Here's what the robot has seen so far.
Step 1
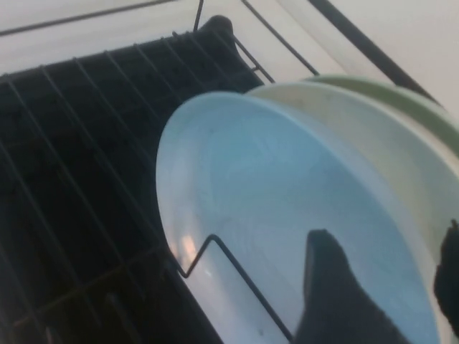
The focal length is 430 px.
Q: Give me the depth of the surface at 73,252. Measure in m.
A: 0.287
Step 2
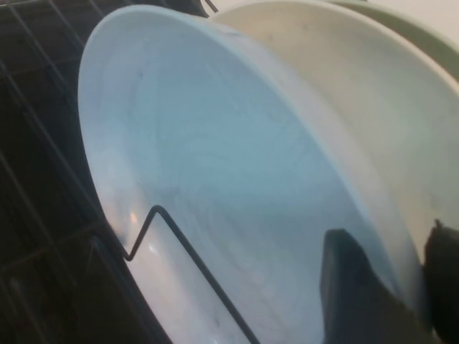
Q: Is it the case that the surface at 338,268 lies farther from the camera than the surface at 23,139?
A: no
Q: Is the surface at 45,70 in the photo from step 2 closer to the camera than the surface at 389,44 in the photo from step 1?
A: yes
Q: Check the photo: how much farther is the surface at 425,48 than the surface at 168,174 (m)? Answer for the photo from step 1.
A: 0.135
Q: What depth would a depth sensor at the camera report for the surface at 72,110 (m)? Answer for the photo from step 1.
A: 0.350
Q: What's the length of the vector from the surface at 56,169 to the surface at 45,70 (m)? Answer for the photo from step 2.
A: 0.086
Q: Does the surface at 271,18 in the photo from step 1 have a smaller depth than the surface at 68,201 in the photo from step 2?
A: no
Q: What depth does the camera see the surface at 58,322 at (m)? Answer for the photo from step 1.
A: 0.259
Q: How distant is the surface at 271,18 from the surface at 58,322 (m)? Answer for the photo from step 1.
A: 0.410
